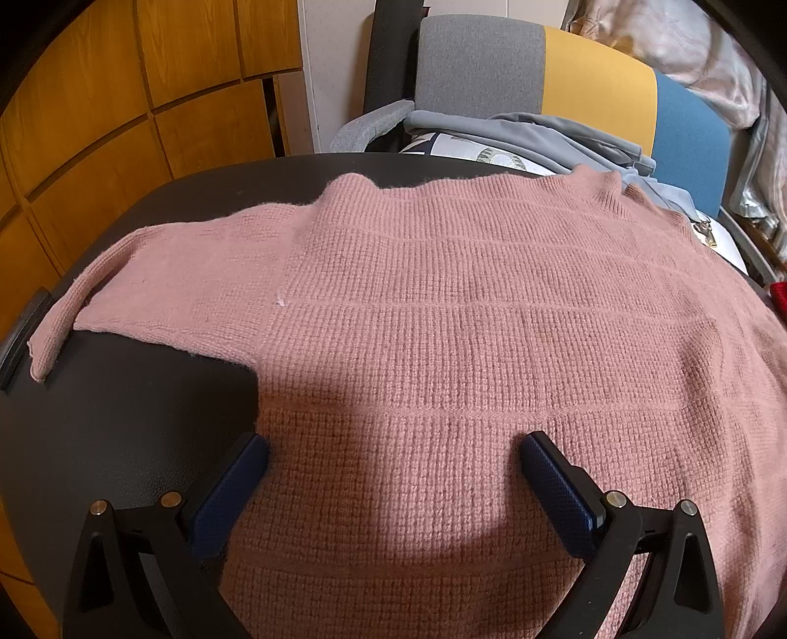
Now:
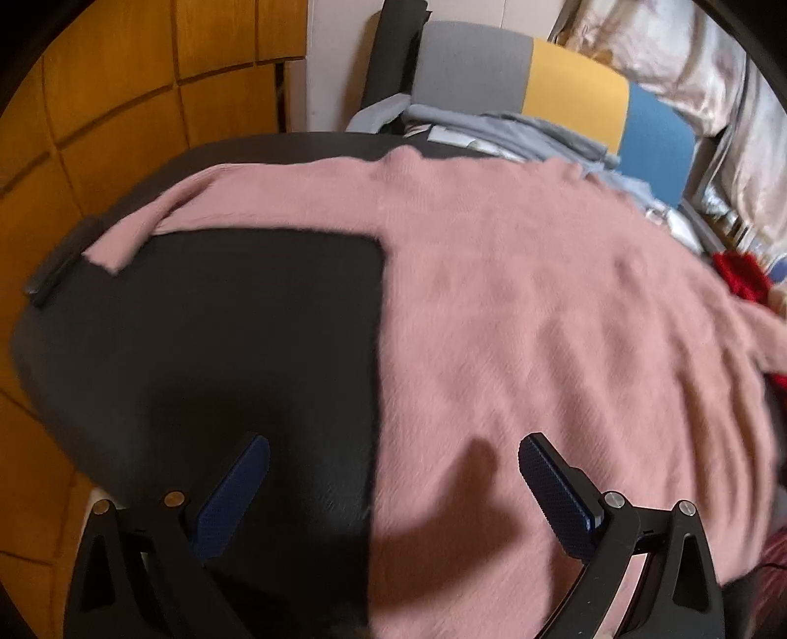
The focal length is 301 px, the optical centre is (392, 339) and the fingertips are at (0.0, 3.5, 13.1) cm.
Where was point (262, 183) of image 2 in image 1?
[173, 254]
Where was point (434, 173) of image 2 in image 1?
[394, 212]
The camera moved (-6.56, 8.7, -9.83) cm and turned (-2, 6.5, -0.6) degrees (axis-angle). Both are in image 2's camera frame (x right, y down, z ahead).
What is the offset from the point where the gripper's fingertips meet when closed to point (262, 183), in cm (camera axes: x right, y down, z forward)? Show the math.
Match in image 1: (173, 254)
Lens distortion: too large to triangulate
Depth: about 25.5 cm
Right of the camera: about -13.2 cm
Down from the camera: about -15.9 cm
Offset = (right, down, depth) - fingertips = (-13.2, -15.9, 25.5) - (0.0, 3.5, 13.1) = (-13.2, -19.4, 12.4) cm
If I closed now, would that point be between the fingertips? no
